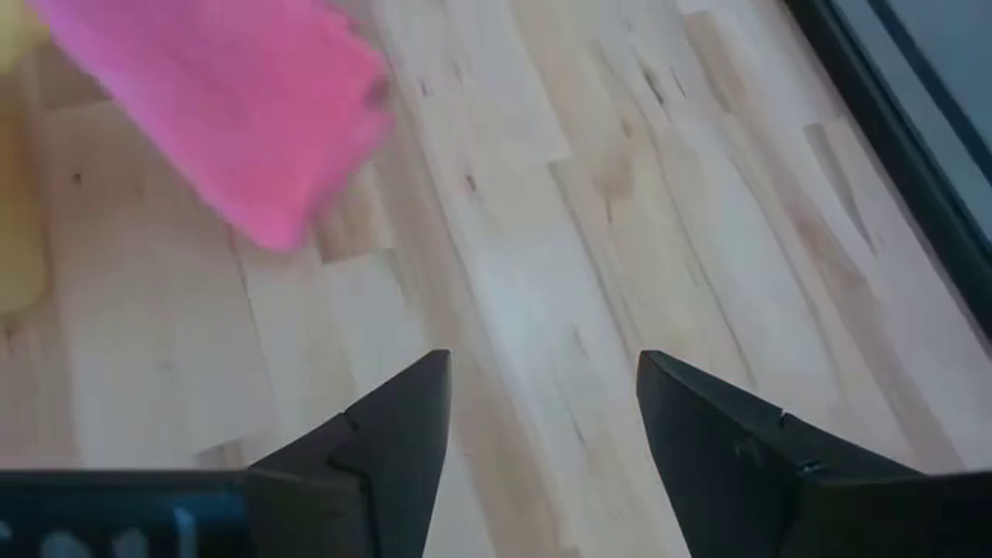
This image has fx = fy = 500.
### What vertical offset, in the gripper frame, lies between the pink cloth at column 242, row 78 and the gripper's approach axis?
up by 6.4 cm

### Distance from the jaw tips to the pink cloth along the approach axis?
19.2 cm

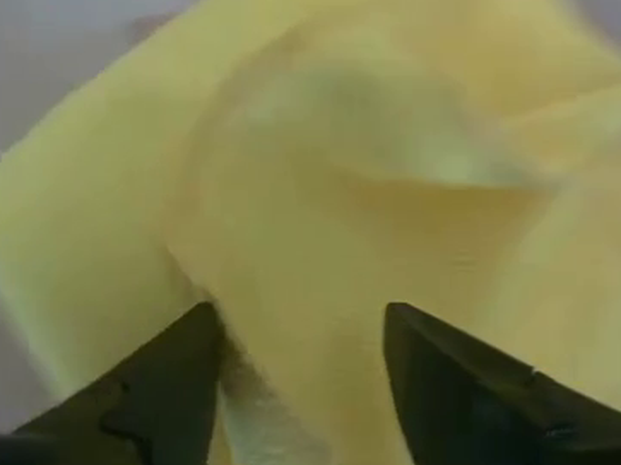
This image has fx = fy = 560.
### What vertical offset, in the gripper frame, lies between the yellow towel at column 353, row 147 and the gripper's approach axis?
up by 2.9 cm

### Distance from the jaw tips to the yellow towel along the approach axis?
2.5 cm

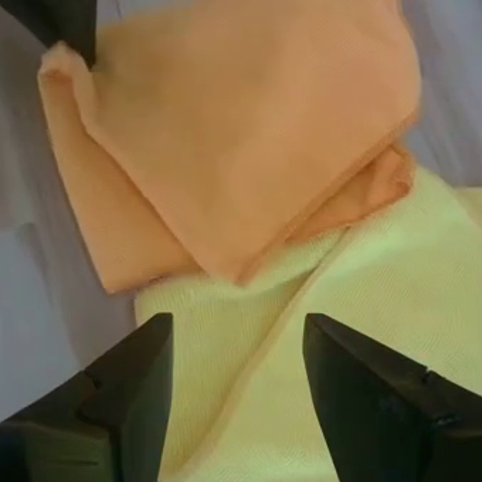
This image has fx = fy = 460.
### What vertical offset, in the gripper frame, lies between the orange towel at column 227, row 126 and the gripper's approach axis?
up by 3.1 cm

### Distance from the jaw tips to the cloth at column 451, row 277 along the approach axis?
14.9 cm

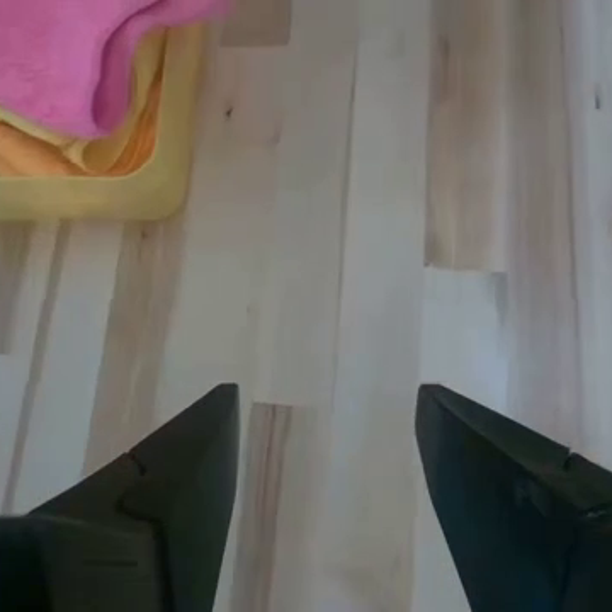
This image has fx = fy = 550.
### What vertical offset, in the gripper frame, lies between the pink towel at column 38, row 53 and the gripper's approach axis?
up by 7.9 cm

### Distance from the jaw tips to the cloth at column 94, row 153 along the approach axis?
22.2 cm

